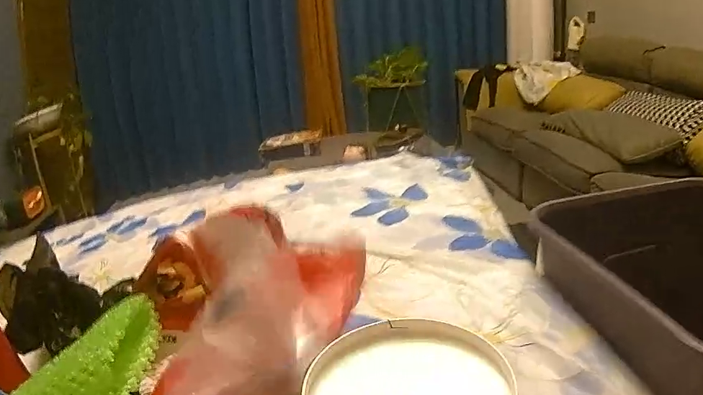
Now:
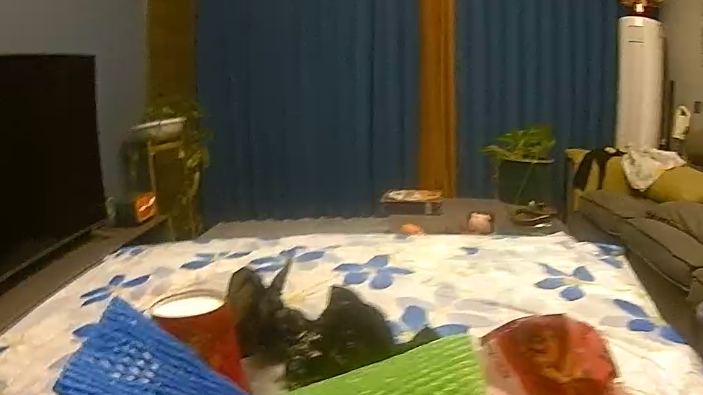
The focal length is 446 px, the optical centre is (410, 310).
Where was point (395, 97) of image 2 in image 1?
[274, 43]
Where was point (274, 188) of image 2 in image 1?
[164, 156]
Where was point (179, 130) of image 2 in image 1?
[57, 117]
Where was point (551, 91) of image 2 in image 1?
[436, 15]
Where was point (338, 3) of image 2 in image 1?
out of view
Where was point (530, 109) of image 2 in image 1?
[415, 36]
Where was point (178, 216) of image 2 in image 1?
[70, 204]
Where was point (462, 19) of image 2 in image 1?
out of view
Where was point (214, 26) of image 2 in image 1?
[87, 4]
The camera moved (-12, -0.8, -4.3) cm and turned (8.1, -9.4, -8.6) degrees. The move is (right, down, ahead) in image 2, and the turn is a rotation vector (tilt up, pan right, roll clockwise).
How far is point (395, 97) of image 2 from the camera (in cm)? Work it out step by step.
In image 1: (274, 43)
Lens distortion: too large to triangulate
Estimated depth: about 297.1 cm
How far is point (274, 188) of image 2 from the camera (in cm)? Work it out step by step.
In image 1: (164, 156)
Lens distortion: too large to triangulate
Estimated depth: about 321.4 cm
